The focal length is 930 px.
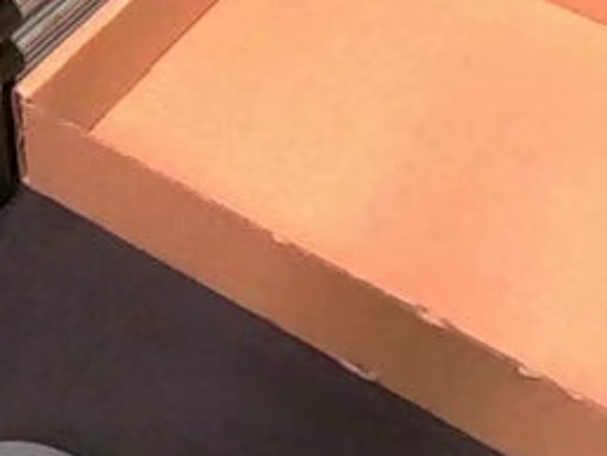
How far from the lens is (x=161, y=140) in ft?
1.00

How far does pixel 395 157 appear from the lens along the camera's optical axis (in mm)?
317

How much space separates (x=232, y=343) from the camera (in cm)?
26.1

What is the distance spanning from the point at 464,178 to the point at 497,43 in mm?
74

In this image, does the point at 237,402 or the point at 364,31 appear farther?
the point at 364,31

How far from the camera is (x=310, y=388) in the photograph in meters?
0.26

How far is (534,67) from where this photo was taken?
1.174ft

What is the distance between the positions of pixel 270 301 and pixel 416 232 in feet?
0.20

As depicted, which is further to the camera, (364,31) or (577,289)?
(364,31)

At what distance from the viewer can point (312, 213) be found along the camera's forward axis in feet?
0.97

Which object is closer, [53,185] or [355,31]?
[53,185]

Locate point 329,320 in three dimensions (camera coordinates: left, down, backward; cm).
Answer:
(-0.6, 2.5, -25.2)

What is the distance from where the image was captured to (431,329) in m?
0.23

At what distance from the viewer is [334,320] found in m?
0.25

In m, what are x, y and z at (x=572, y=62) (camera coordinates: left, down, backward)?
(-0.098, -0.061, -0.362)

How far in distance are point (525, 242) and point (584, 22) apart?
12.1 centimetres

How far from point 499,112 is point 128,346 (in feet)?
0.53

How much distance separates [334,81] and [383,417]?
0.13 m

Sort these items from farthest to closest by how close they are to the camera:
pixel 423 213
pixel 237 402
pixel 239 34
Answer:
pixel 239 34 → pixel 423 213 → pixel 237 402

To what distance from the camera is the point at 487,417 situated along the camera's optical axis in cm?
24.6

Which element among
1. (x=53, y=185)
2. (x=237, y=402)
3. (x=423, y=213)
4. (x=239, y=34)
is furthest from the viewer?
(x=239, y=34)

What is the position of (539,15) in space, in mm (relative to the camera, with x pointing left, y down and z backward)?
(-90, -83, -378)

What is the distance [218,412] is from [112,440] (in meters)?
0.03
